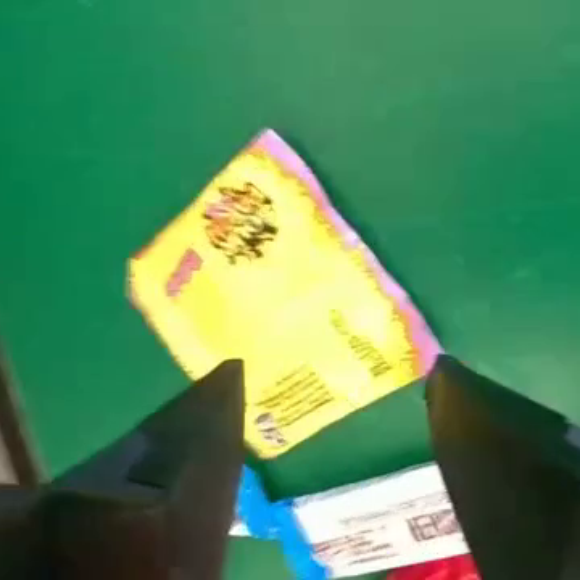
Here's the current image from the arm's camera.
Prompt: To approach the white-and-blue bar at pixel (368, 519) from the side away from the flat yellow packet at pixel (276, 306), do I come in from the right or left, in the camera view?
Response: Right

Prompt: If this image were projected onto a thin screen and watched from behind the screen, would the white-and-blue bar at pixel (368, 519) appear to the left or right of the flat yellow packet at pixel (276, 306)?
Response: Left

